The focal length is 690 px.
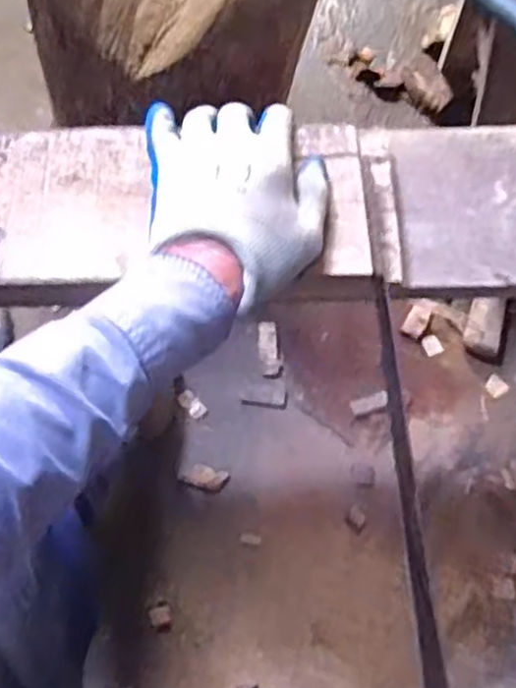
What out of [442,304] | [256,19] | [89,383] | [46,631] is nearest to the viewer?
[89,383]

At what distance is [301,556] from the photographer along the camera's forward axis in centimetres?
88.9

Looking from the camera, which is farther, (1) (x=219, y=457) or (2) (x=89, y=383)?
(1) (x=219, y=457)

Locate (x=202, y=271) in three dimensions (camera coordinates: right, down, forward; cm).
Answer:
(-3.1, -4.1, 38.5)

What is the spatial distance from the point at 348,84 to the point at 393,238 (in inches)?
29.28

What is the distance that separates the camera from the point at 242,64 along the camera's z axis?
747mm

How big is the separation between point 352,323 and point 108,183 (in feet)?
1.89

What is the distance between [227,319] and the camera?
39.6 centimetres

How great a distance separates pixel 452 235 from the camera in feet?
1.64

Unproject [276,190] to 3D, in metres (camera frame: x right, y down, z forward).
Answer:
(0.012, -0.095, 0.416)

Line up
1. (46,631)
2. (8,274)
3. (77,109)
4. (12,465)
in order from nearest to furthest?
1. (12,465)
2. (8,274)
3. (46,631)
4. (77,109)

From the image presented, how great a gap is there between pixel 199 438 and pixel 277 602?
0.693 ft

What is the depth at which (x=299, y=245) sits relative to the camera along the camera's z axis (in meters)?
0.41

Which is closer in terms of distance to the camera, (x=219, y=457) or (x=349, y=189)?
(x=349, y=189)

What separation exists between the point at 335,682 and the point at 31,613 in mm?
489

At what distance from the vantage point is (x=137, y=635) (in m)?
0.84

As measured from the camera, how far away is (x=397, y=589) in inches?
34.23

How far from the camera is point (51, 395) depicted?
0.32 meters

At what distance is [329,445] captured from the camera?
92.4 centimetres

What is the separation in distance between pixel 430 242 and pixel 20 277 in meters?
0.28

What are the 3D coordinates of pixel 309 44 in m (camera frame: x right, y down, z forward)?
(0.088, -0.509, 1.128)

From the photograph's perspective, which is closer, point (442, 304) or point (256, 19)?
point (256, 19)

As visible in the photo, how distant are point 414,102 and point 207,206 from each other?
79.8 cm
